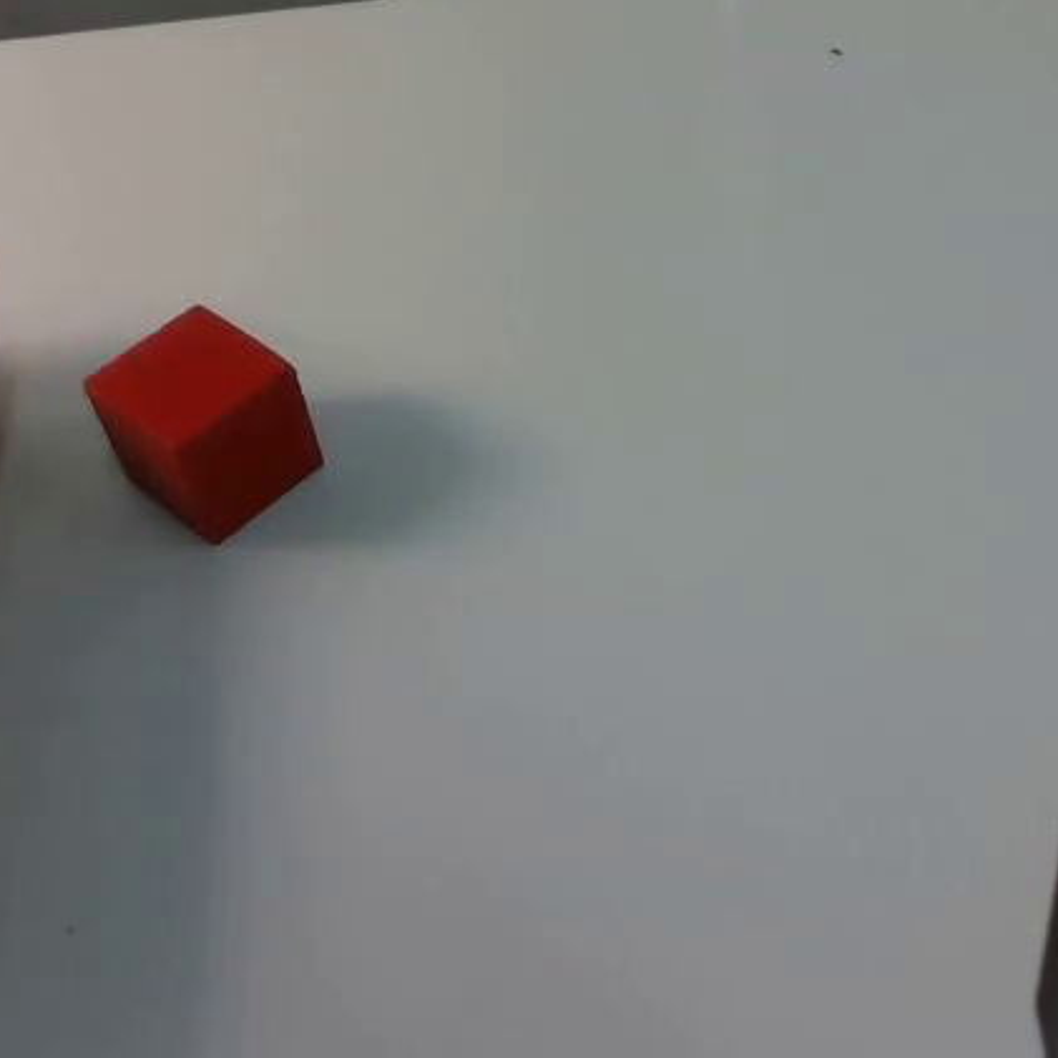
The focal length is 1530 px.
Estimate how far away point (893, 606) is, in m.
0.478
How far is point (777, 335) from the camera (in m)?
0.563
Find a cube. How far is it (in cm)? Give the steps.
Location: (202, 420)
Endpoints: (146, 337), (272, 504)
Size in the image = √((272 - 146)² + (504 - 337)²) = 209 px
Actual size ≈ 6.9 cm
Depth = focal length · actual size / size in the image = 1530 · 6.9 / 209 = 50.5 cm
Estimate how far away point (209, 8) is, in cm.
80.5
